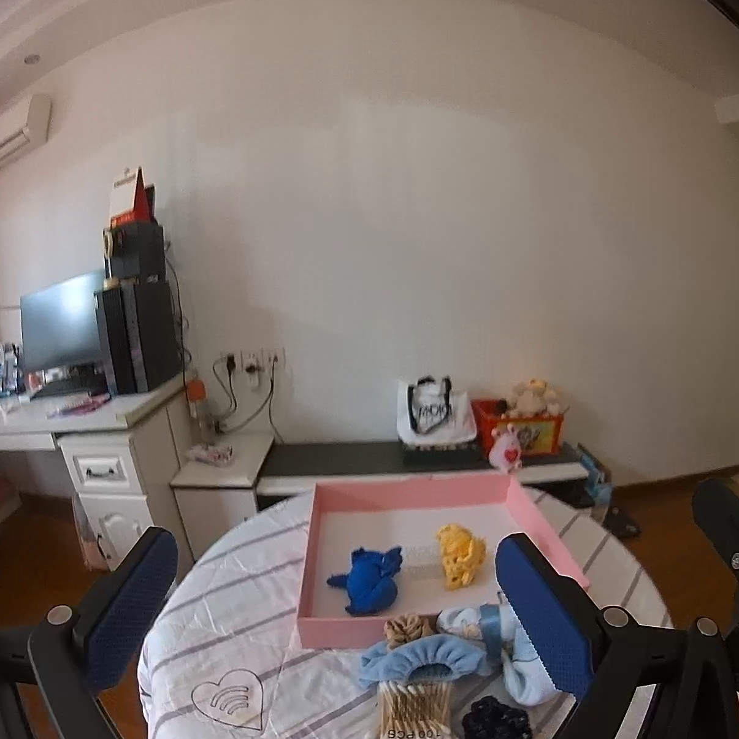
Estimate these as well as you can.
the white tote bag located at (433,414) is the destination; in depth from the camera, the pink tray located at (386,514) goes farther
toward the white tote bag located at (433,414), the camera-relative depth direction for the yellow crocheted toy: farther
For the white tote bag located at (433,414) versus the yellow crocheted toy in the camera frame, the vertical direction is up.
